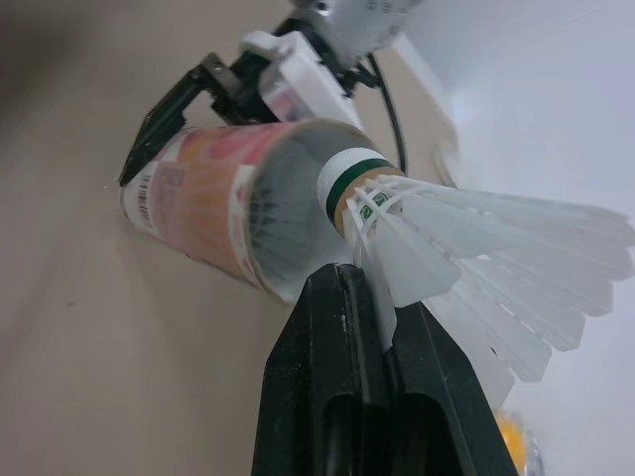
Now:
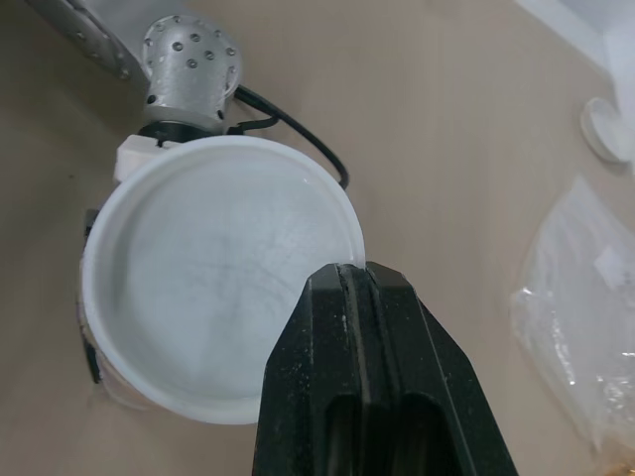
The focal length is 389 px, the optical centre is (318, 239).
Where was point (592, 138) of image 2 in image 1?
[443, 172]
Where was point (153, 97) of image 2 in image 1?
moved
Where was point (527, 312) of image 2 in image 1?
hidden
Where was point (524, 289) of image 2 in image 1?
hidden
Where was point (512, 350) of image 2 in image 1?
hidden
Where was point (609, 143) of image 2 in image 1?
[453, 178]
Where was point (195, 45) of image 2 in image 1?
moved
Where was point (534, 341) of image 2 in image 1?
hidden
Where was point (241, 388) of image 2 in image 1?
hidden
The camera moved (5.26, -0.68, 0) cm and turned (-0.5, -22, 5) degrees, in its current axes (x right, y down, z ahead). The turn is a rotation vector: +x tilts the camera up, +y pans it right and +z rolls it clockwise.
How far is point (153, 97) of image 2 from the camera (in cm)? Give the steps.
Same point in image 1: it moved, so can't triangulate
Depth ≈ 19.7 cm
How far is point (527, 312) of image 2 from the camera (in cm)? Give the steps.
Same point in image 1: hidden, so can't triangulate
Depth ≈ 38.9 cm
